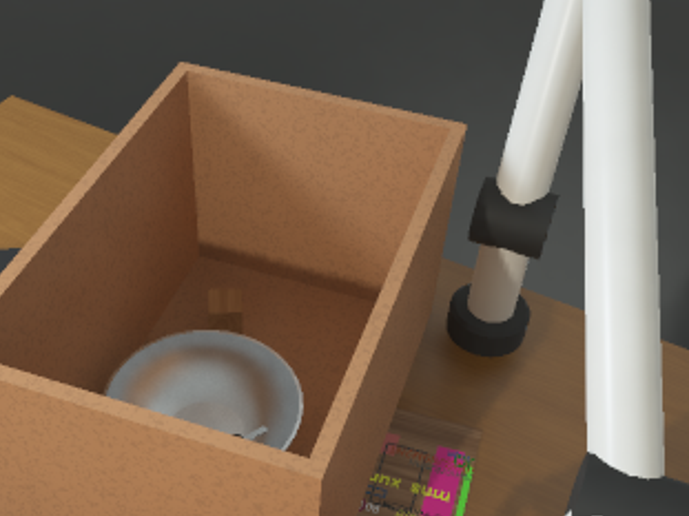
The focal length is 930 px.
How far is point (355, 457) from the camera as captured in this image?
64.6 cm

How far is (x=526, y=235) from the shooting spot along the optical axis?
80.5 centimetres

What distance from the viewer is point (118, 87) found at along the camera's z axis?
2639 millimetres

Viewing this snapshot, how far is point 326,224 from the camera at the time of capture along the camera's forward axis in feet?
2.939

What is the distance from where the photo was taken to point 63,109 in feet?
8.343

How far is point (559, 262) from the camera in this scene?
86.59 inches

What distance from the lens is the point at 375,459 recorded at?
2.576 feet

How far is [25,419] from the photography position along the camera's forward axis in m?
0.579

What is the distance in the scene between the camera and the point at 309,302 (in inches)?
36.82
